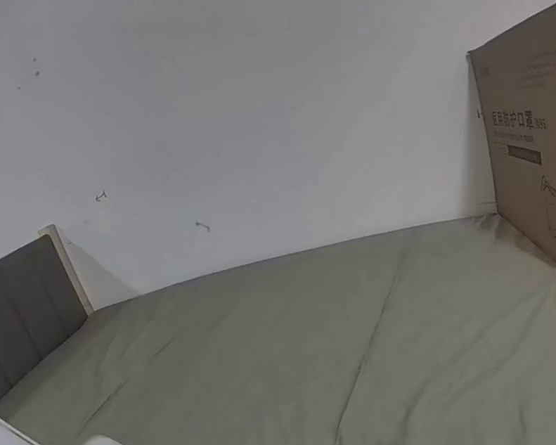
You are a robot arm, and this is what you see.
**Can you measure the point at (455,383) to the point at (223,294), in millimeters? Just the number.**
740

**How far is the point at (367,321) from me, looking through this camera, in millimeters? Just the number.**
674

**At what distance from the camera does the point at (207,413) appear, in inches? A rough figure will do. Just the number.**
21

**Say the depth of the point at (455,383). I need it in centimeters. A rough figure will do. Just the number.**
44

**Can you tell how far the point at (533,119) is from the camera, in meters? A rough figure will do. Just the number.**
0.72

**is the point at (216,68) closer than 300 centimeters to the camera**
Yes

